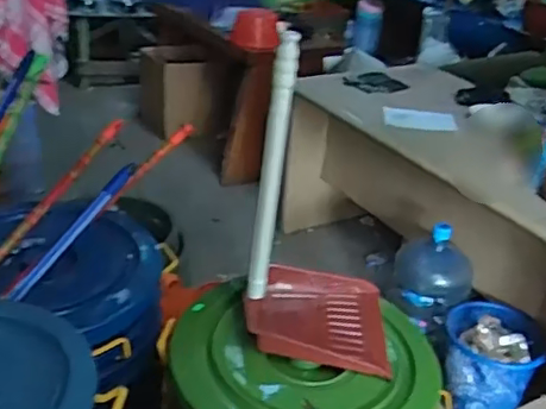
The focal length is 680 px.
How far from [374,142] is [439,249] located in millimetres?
544

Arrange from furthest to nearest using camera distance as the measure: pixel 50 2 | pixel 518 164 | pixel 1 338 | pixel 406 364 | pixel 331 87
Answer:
pixel 331 87
pixel 518 164
pixel 50 2
pixel 406 364
pixel 1 338

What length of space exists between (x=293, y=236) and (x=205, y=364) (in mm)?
1656

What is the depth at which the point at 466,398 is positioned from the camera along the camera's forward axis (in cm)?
198.1

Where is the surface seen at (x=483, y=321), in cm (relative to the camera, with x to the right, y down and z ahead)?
(60.8, 33.8, 196.4)

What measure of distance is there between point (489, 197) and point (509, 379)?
580mm

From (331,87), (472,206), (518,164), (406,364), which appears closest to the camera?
(406,364)

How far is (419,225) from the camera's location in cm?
248.5

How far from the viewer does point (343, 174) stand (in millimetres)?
2669

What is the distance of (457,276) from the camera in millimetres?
2106

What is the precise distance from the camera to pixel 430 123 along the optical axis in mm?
2319

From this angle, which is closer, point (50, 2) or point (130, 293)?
point (130, 293)

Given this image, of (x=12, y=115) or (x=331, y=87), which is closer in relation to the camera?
(x=12, y=115)

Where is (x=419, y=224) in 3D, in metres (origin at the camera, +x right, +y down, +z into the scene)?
(0.537, 0.072, 2.501)

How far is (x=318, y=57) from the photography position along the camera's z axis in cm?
291.2

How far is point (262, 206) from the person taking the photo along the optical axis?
1181 mm

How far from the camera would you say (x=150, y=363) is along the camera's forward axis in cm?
132.0

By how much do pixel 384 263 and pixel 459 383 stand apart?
648mm

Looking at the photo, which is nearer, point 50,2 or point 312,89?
point 50,2

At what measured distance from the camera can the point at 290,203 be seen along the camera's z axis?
110.21 inches

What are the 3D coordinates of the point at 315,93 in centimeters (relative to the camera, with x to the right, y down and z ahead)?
(15.9, -41.4, 254.0)

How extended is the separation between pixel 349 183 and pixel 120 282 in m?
1.506

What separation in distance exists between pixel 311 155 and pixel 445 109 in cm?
56.3
